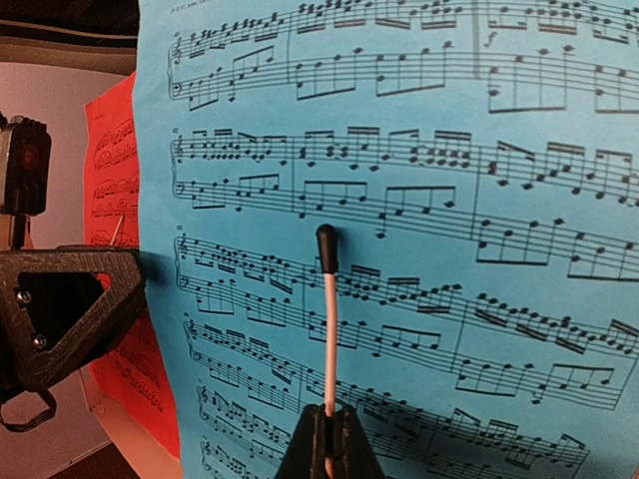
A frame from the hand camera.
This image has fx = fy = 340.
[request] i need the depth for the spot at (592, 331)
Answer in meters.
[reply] I'd estimate 0.065 meters.
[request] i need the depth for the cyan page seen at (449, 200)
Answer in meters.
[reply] I'd estimate 0.081 meters.
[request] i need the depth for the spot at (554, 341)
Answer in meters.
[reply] I'd estimate 0.071 meters.
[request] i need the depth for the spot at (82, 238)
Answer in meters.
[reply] I'd estimate 0.652 meters.
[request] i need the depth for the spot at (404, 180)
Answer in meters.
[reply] I'd estimate 0.087 meters.
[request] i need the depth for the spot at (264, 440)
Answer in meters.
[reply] I'd estimate 0.128 meters.
